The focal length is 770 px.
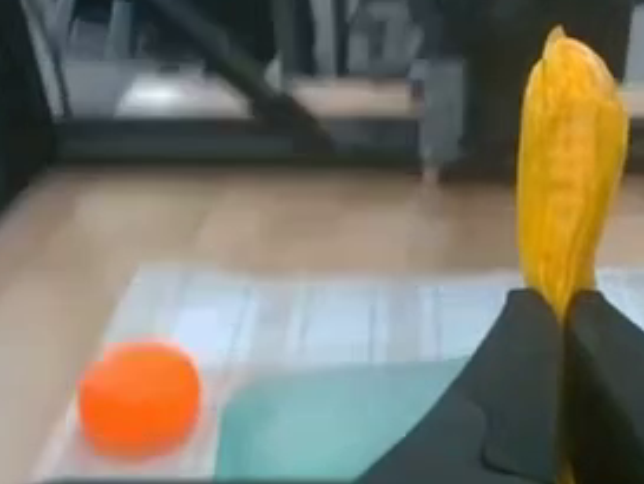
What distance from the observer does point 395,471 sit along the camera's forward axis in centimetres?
6.1

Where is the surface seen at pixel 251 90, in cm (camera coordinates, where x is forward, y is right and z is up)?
(57.7, -4.9, 11.0)

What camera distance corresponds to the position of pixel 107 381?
358mm

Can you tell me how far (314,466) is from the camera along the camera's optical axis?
12.35 inches

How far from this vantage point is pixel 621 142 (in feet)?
0.356

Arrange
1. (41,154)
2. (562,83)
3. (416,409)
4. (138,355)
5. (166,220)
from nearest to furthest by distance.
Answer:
(562,83) < (416,409) < (138,355) < (166,220) < (41,154)

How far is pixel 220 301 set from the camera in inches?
18.33

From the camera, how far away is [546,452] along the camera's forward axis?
2.45 inches

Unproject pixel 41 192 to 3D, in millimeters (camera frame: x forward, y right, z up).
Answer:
(612, -200, 37)

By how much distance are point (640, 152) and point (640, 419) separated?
1.792ft

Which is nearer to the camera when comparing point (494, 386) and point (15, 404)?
point (494, 386)

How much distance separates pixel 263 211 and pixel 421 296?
15.4cm

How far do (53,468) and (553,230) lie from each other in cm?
31.1

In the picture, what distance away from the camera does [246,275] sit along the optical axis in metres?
0.493

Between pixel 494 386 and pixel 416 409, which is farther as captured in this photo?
pixel 416 409

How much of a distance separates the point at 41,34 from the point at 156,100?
121 millimetres

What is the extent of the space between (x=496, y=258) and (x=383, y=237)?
7.9cm

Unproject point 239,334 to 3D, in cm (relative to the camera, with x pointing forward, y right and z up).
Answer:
(44.0, -4.2, -5.0)

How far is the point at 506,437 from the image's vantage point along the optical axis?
0.065 metres

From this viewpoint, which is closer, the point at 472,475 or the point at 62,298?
the point at 472,475

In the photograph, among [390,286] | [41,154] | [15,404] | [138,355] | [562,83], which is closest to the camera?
[562,83]

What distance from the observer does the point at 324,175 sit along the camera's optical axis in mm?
599

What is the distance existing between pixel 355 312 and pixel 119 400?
14.5 cm
